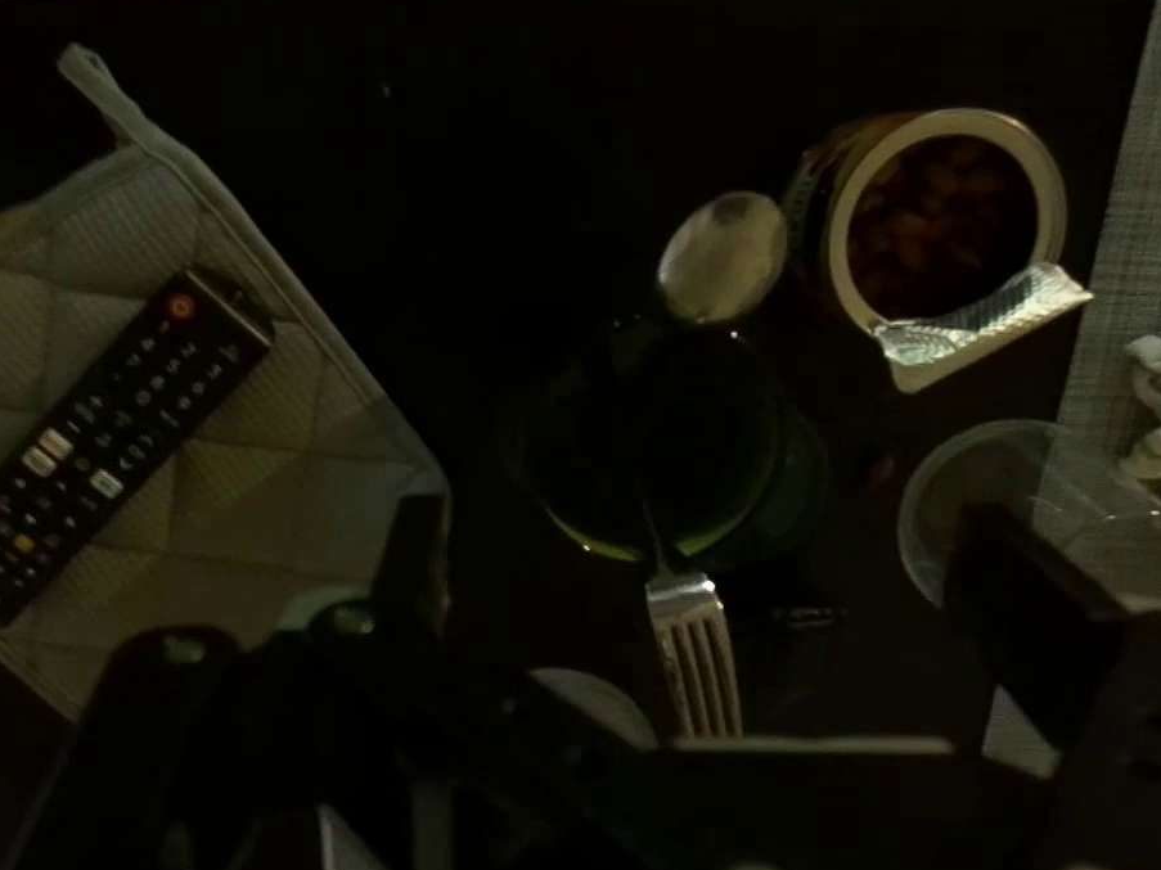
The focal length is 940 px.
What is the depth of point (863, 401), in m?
0.408
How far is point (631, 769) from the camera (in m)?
0.084
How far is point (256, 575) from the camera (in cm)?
40.4
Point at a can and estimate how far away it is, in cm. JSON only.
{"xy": [935, 345], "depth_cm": 32.5}
